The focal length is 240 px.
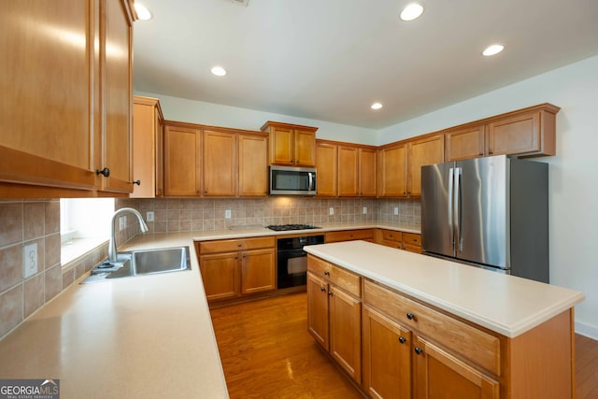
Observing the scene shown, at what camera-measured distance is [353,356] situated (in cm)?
157

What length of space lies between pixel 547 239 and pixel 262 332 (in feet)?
10.1

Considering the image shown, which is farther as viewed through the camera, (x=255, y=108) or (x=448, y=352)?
(x=255, y=108)

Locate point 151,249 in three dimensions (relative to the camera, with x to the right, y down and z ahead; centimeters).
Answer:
(-129, 43, 210)

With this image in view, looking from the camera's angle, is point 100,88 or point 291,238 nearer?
point 100,88

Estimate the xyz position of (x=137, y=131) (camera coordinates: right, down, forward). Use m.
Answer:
(-1.48, -0.63, 2.21)

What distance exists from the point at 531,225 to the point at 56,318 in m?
3.52

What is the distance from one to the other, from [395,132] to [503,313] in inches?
154

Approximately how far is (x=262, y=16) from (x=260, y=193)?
205 cm

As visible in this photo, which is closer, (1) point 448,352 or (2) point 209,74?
(1) point 448,352

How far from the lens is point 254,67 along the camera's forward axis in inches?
95.3

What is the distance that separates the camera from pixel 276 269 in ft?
10.3

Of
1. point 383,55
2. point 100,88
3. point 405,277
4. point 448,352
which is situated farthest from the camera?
point 383,55

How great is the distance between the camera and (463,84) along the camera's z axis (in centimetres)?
277

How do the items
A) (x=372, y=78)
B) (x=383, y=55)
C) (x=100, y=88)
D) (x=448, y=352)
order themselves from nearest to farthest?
(x=100, y=88) < (x=448, y=352) < (x=383, y=55) < (x=372, y=78)

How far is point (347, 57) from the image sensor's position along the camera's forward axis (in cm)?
224

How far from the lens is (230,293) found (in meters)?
2.92

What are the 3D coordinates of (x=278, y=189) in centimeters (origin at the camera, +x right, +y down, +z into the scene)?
(-28, -14, 334)

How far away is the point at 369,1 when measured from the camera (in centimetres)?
160

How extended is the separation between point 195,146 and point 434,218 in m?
3.00

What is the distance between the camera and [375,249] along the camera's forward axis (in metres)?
1.94

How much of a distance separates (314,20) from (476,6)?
3.63ft

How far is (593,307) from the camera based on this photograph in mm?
2266
